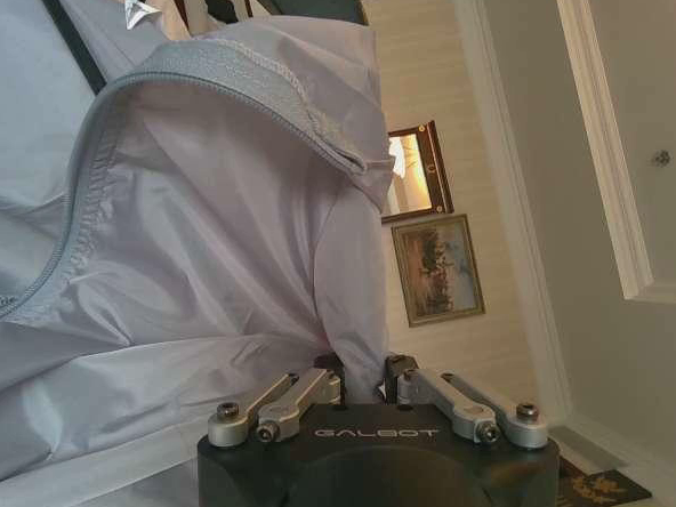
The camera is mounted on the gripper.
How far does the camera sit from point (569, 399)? Around 353.3 centimetres
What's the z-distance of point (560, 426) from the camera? Around 338.4 centimetres
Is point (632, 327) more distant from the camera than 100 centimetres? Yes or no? Yes
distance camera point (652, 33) Around 220.0 centimetres
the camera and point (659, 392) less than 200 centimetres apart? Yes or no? No
